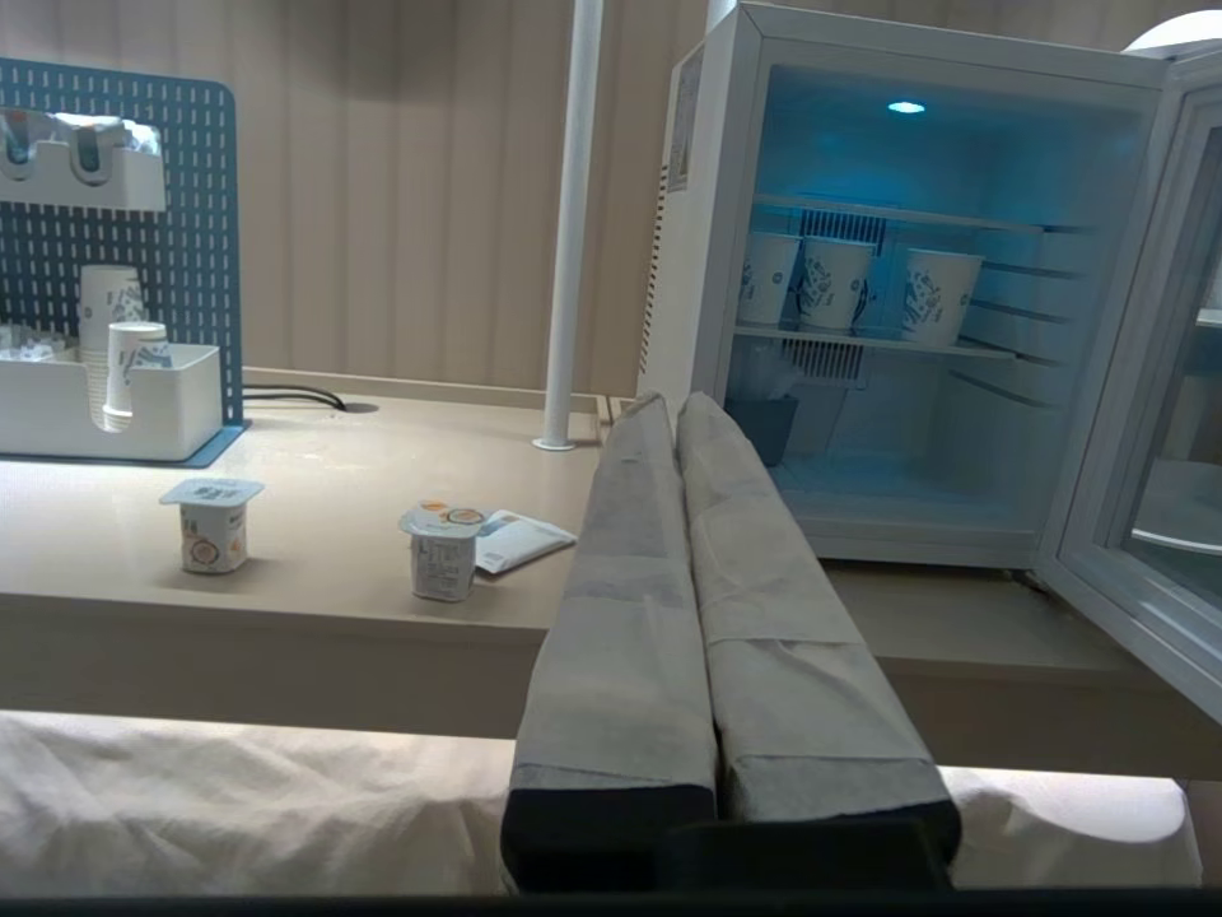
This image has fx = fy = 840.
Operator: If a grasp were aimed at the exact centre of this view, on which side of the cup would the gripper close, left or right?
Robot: left
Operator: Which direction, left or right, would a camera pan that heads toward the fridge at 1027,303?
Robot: right
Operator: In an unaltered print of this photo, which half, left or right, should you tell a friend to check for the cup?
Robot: right
